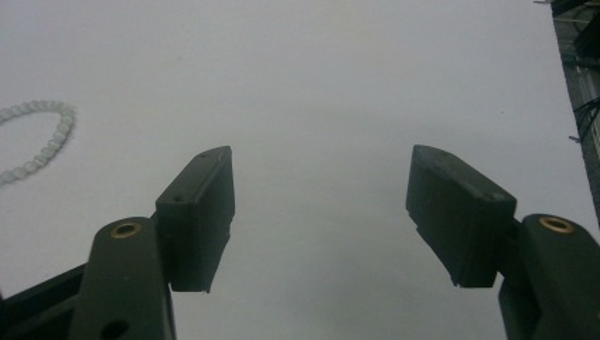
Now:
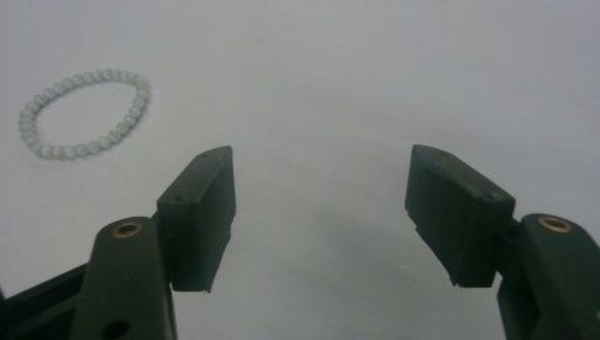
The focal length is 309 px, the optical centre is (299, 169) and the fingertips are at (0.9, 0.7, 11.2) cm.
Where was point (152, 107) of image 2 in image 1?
[78, 131]
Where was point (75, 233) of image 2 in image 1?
[4, 252]
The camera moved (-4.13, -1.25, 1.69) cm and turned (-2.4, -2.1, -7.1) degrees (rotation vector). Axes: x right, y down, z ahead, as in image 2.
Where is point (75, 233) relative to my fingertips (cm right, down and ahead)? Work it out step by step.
Same point in image 1: (4, 252)
Lens distortion: small
Without the rotation = (4, 252) rotated by (2.4, 2.1, 7.1) degrees = (20, 201)
Disparity in x = 20 - 75 = -55 px
Pixels from centre = 20 - 299 = -279 px
Depth = (focal length * move right - pixels from centre * move ahead) / disparity = (309 * (-4.13) - (-279) * 1.69) / (-55) = (-1276.17 - (-471.51)) / (-55) = -804.66 / (-55) = 14.6 cm
Right of the camera ~ -10.7 cm
Down from the camera ~ 3.1 cm
From the fingertips = (right, down, depth) - fingertips = (-10.7, 3.1, 14.6) - (0.9, 0.7, 11.2) = (-11.6, 2.4, 3.4) cm
Would the fingertips close on that exact spot? no
